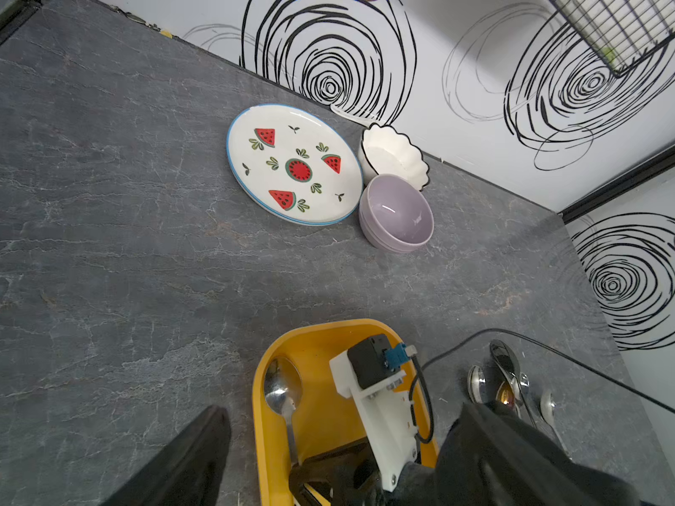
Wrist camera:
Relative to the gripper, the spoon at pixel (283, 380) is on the left.
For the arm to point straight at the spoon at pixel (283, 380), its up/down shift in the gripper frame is 14.9cm down.
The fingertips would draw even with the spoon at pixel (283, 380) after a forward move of 14.2cm.
